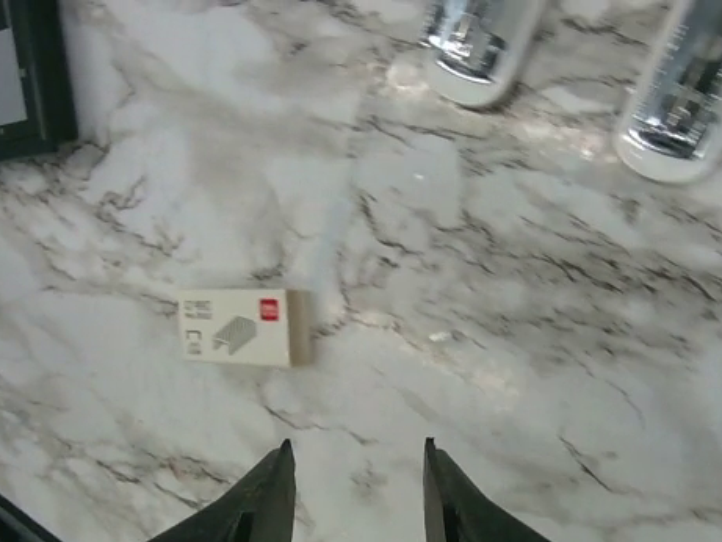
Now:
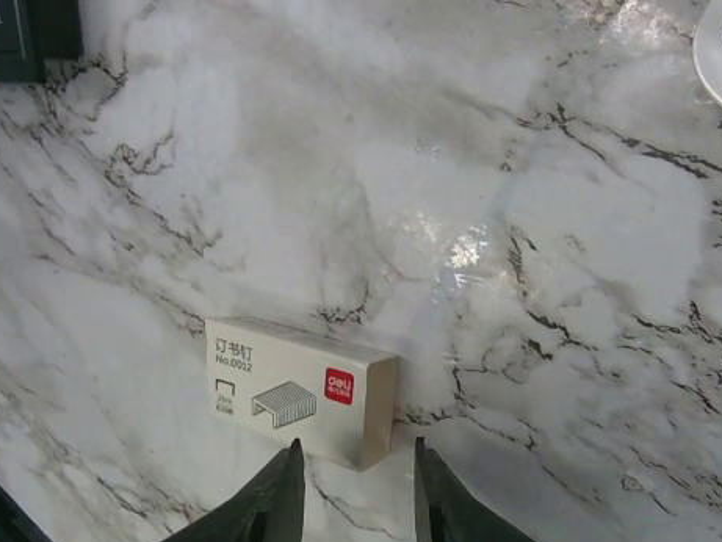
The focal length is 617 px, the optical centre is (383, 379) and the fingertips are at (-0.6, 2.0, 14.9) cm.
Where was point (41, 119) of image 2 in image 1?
[47, 186]
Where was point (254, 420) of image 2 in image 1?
[215, 353]
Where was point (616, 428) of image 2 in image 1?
[441, 300]
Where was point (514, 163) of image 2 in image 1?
[355, 153]
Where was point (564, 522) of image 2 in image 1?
[427, 375]
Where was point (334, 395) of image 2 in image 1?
[266, 317]
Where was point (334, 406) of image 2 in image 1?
[267, 324]
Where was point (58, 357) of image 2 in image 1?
[62, 366]
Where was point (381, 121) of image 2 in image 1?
[277, 144]
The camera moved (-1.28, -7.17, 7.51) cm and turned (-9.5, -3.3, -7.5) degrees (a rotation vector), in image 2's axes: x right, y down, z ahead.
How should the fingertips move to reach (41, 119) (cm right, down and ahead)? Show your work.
In image 1: (47, 186)
Lens distortion: small
Corrected for the turn = (47, 186) rotated by (9.5, 3.3, 7.5) degrees = (105, 31)
Disparity in y = 31 - 119 = -88 px
Pixels from centre = 31 - 379 = -348 px
Depth = (focal length * move down - pixels from centre * move ahead) / disparity = (617 * (-7.17) - (-348) * 7.51) / (-88) = (-4423.89 - (-2613.48)) / (-88) = -1810.41 / (-88) = 20.6 cm
Right of the camera ≈ -11.6 cm
Down from the camera ≈ -8.8 cm
From the fingertips = (right, down, depth) - fingertips = (-11.6, -8.8, 20.6) - (-0.6, 2.0, 14.9) = (-11.0, -10.8, 5.7) cm
Is that point where the fingertips would close? no
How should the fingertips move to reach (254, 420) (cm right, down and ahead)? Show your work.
In image 1: (215, 353)
Lens distortion: small
Corrected for the turn = (215, 353) rotated by (9.5, 3.3, 7.5) degrees = (261, 230)
Disparity in y = 230 - 420 = -190 px
Pixels from centre = 230 - 379 = -149 px
Depth = (focal length * move down - pixels from centre * move ahead) / disparity = (617 * (-7.17) - (-149) * 7.51) / (-190) = (-4423.89 - (-1118.99)) / (-190) = -3304.9 / (-190) = 17.4 cm
Right of the camera = (x - centre x) * depth / focal length = (254 - 383) * 17.4 / 617 = -3.6 cm
Down from the camera = (y - centre y) * depth / focal length = (420 - 379) * 17.4 / 617 = 1.2 cm
From the fingertips = (right, down, depth) - fingertips = (-3.6, 1.2, 17.4) - (-0.6, 2.0, 14.9) = (-3.0, -0.8, 2.5) cm
Is that point where the fingertips would close? no
